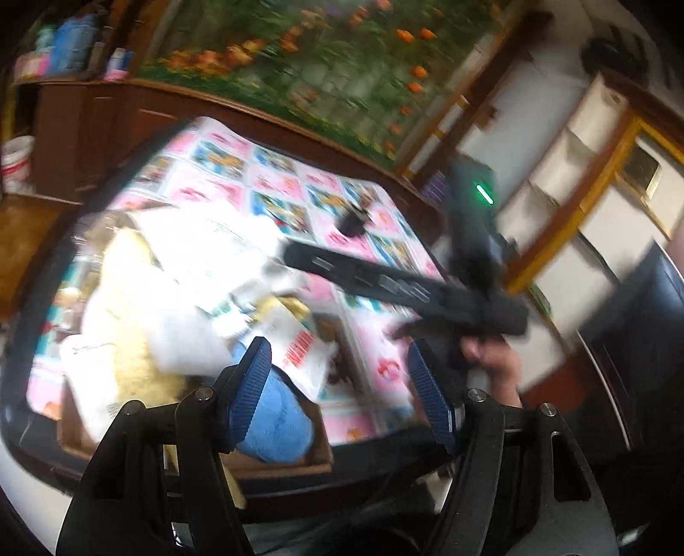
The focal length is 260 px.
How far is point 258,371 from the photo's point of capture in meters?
0.10

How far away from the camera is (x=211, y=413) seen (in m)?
0.07

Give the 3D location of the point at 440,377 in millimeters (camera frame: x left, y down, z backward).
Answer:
(-37, 35, -86)

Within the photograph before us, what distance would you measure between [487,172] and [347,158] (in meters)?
1.48

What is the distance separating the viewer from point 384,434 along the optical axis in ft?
0.89

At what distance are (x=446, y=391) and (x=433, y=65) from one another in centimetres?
186.8

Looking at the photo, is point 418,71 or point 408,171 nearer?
point 418,71

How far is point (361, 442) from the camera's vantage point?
24.9 cm

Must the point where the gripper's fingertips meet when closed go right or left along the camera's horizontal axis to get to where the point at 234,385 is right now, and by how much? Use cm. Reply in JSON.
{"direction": "left", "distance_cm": 3.6}

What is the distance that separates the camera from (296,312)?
262 millimetres

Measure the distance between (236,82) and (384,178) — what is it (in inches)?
43.01

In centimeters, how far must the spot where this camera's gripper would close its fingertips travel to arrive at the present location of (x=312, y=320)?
22.0

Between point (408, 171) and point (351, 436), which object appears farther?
point (408, 171)

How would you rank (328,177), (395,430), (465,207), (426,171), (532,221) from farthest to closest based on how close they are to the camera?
(426,171)
(532,221)
(328,177)
(395,430)
(465,207)

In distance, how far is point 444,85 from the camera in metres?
1.31

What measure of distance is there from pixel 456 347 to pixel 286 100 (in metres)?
1.50

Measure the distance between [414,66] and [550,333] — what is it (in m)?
1.78

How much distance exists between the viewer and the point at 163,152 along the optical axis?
1.326 feet

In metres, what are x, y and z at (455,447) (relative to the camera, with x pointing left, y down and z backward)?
(-0.035, 0.050, -0.062)

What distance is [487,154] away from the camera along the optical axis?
65.15 inches

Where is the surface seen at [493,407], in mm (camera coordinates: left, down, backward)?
(-49, 40, -67)

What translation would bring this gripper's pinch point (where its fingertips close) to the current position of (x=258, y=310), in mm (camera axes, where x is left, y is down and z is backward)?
(71, -8, -94)

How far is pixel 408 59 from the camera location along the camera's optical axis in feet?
3.76

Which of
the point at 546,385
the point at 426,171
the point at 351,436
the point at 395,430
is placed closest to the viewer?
the point at 351,436

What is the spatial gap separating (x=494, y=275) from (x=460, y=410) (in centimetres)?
12.1

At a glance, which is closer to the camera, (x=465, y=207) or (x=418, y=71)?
(x=465, y=207)

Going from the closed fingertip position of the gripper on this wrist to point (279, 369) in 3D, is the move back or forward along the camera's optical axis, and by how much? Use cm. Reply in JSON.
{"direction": "forward", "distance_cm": 7.8}
